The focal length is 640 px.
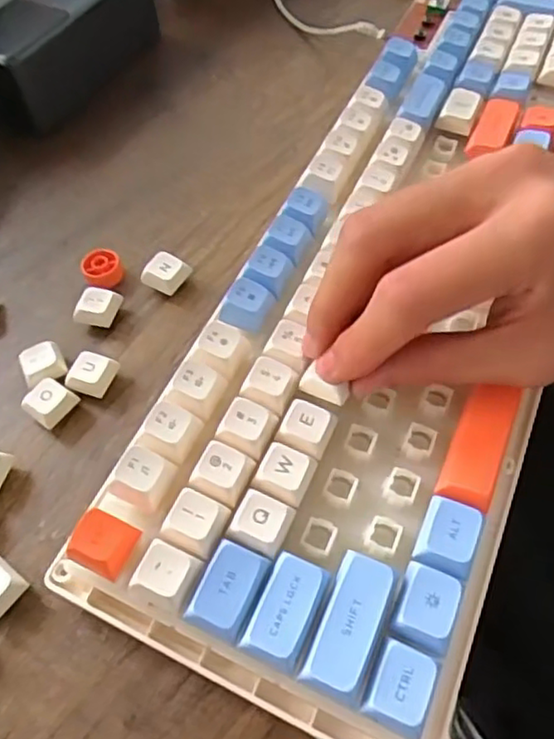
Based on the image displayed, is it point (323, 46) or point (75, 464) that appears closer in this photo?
point (75, 464)

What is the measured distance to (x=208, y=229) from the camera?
0.33 m

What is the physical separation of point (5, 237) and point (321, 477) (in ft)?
0.73

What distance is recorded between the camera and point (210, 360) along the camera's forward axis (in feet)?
0.77

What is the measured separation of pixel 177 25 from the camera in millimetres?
448

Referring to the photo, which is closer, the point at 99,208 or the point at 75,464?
the point at 75,464

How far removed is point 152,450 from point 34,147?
251 millimetres

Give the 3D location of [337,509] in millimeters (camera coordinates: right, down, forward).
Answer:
(20, 48, 222)

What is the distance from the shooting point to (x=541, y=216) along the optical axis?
0.18 m

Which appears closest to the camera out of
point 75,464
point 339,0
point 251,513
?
point 251,513

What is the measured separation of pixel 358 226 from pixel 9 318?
7.32 inches

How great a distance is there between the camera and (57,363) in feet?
0.89

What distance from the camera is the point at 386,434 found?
0.24m

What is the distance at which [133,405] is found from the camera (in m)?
0.27

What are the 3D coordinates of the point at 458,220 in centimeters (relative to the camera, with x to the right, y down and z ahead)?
(5.5, -4.5, 19.5)

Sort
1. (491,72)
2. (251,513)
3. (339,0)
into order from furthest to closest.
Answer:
(339,0) → (491,72) → (251,513)

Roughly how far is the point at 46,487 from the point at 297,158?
8.58 inches

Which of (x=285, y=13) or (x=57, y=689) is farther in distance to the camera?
(x=285, y=13)

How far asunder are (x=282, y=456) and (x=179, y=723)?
8.9cm

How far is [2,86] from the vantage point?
0.35m

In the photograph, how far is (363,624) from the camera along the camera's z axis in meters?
0.19

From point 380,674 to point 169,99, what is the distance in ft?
1.14

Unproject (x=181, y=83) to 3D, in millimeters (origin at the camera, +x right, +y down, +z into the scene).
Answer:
(-62, -185, 406)
